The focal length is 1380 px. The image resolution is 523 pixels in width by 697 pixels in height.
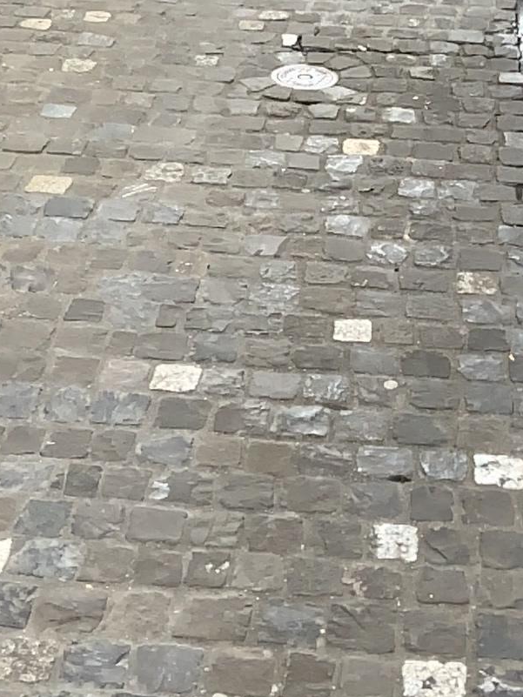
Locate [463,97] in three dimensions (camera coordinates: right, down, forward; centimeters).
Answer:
(55, -68, 371)

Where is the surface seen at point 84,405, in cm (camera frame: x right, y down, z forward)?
(-32, 10, 259)

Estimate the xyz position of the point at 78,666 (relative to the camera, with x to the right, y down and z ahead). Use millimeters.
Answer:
(-259, 452, 2067)

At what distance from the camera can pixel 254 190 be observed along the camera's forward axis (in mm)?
3272

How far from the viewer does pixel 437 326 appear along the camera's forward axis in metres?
2.79

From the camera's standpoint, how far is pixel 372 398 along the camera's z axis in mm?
2598

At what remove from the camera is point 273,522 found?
2323 mm

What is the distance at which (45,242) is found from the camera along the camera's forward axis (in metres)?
3.07

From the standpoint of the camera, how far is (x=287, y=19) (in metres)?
4.18

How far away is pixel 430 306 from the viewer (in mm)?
2852

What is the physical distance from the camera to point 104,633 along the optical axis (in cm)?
212

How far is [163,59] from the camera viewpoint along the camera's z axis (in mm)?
3920
